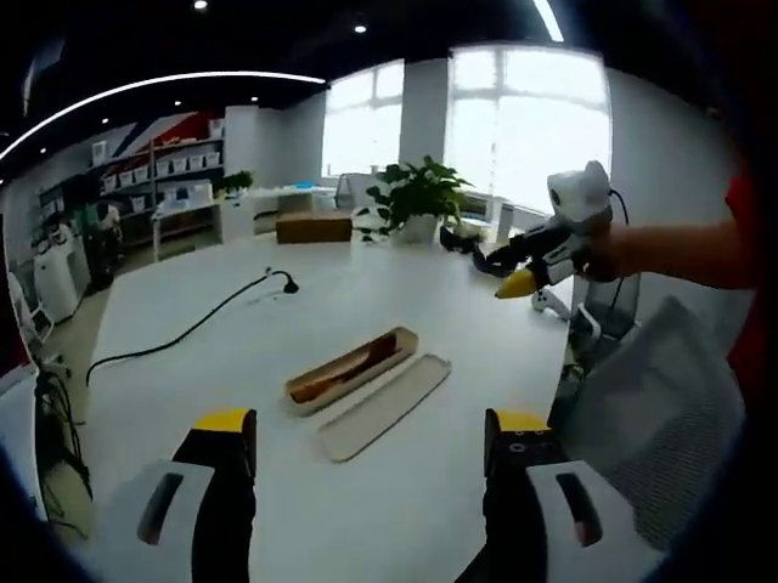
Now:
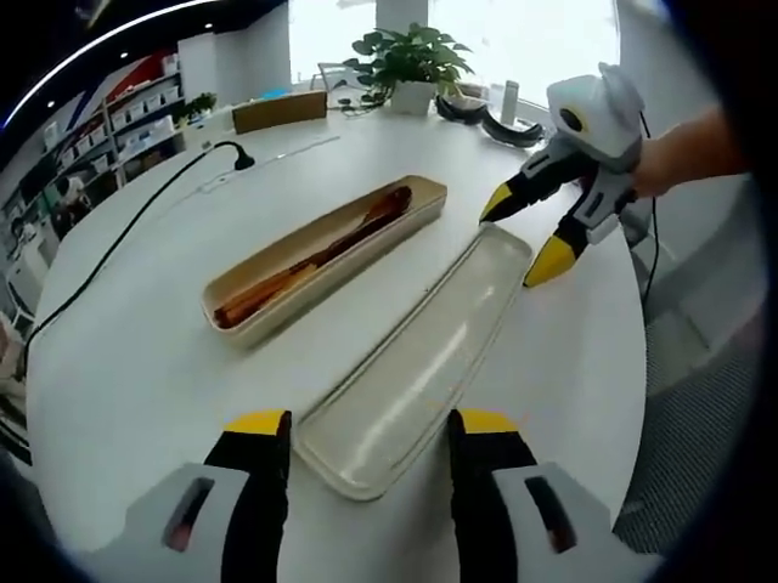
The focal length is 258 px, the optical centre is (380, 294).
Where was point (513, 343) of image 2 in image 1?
[435, 424]
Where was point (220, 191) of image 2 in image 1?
[275, 309]
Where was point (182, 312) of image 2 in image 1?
[264, 390]
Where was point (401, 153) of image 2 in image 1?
[401, 296]
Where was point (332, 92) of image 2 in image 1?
[356, 218]
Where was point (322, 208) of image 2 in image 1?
[345, 342]
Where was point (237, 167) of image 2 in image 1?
[286, 290]
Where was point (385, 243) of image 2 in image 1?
[378, 371]
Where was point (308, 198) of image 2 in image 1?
[337, 332]
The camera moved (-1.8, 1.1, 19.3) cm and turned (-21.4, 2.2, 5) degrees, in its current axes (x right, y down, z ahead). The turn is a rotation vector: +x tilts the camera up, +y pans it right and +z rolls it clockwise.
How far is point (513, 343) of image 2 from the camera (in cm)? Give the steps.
In image 1: (435, 424)
Lens distortion: too large to triangulate
Depth ≈ 14.9 cm
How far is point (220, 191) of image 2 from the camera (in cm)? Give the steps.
In image 1: (275, 309)
Lens distortion: too large to triangulate
Depth ≈ 29.9 cm
